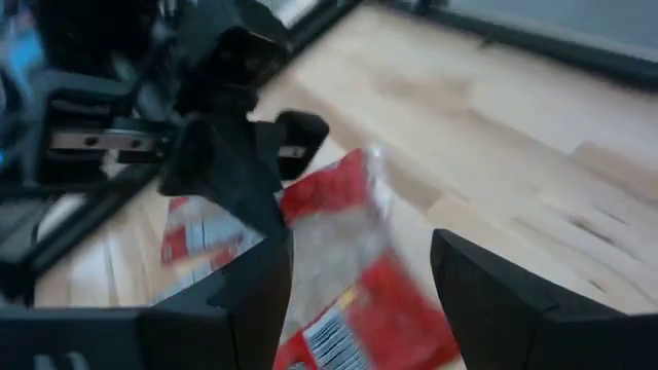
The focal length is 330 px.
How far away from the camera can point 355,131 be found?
0.430 m

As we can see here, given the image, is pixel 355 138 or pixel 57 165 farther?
pixel 355 138

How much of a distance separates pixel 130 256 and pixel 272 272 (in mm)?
493

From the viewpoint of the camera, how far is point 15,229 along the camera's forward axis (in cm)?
58.7

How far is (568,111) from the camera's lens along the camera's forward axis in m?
0.318

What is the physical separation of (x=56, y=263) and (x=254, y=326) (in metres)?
0.653

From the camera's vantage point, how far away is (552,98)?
33.4 cm

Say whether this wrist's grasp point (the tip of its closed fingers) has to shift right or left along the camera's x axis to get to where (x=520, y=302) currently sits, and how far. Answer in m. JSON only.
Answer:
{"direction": "right", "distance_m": 0.025}

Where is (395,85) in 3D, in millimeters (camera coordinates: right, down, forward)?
(82, -137, 445)

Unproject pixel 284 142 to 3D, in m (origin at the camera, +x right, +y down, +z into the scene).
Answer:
(-0.039, -0.036, 0.263)

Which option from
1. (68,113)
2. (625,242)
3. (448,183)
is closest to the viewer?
(68,113)

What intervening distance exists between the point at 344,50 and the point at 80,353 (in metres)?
0.562

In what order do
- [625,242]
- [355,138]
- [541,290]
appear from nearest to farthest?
[541,290] → [625,242] → [355,138]

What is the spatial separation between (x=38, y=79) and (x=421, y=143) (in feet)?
1.067

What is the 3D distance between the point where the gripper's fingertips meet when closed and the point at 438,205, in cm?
23.3

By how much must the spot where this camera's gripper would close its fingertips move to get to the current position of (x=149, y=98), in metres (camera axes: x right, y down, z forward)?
(-0.115, -0.070, 0.078)

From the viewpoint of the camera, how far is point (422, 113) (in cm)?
40.0

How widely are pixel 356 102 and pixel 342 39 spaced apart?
171 mm

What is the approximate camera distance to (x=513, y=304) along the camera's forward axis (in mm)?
64

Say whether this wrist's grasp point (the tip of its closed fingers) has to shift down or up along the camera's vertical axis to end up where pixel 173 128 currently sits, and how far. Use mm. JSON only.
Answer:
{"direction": "up", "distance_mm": 53}

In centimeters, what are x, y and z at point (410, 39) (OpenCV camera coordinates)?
(11.3, -21.8, 48.5)

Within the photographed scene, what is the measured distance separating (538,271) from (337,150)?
0.833ft

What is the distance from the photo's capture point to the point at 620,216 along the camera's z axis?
0.249 meters

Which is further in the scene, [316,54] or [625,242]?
[316,54]

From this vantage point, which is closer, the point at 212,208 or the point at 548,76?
the point at 548,76

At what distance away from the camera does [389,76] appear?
0.461m

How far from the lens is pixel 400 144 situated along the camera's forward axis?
38.8 centimetres
